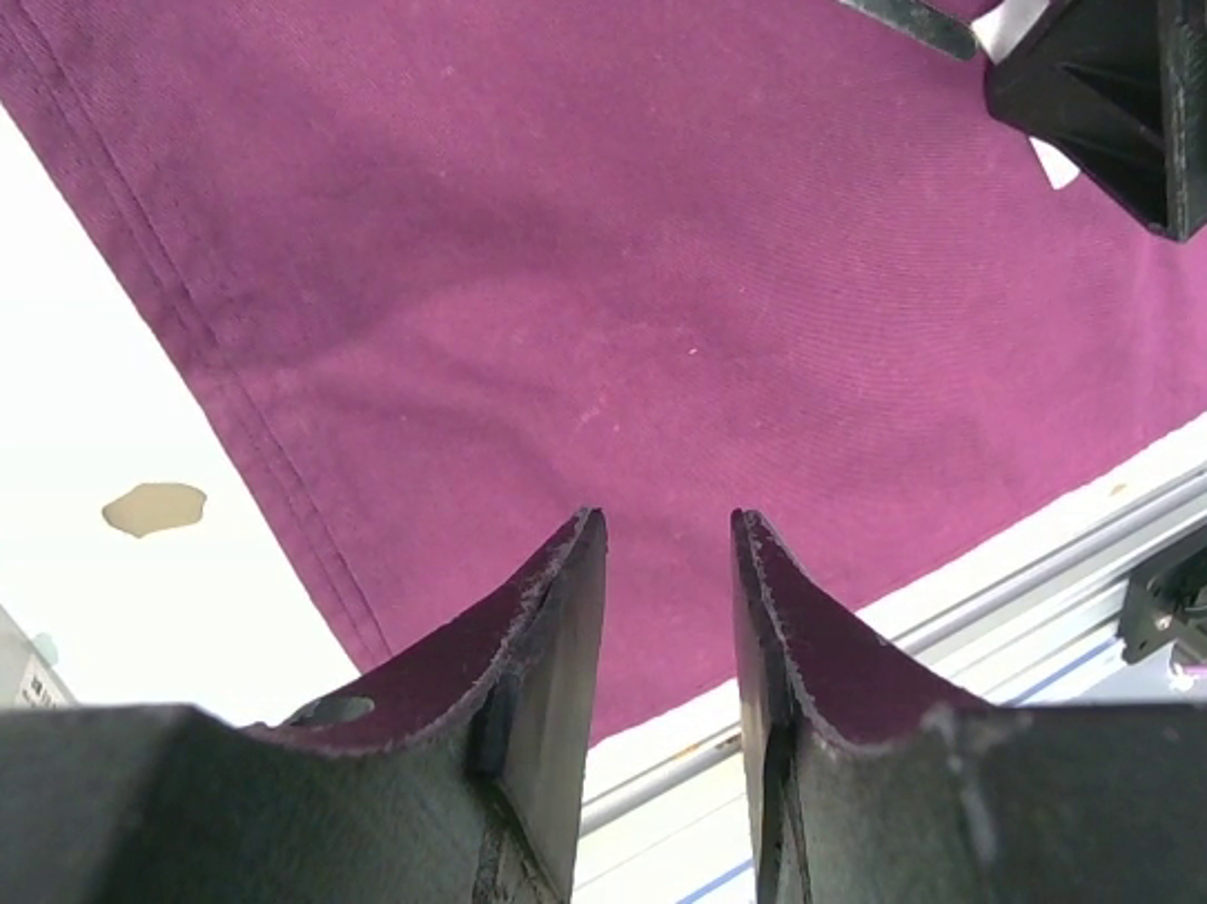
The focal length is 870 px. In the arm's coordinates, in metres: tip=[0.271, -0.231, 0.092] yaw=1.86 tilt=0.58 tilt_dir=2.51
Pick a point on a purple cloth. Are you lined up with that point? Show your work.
Purple cloth: at (513, 212)
Going straight down, the gripper lands at: (531, 339)
Error right in the image ≈ -0.002 m
Error up in the image ≈ 0.032 m
Image right, in the arm's axes = (cos(yaw), sin(yaw)) = (cos(1.86), sin(1.86)) = (-0.285, 0.958)
Image up, in the arm's axes = (-sin(yaw), cos(yaw)) = (-0.958, -0.285)
Move = error right · image right + error up · image up = -0.002 · (-0.285, 0.958) + 0.032 · (-0.958, -0.285) = (-0.030, -0.011) m
Goal = tip + move = (0.271, -0.231) + (-0.030, -0.011) = (0.241, -0.242) m
Distance to move = √((-0.030)² + (-0.011)²) = 0.032 m
Lined up (within 0.02 m)? 0.032 ≥ 0.02, so no
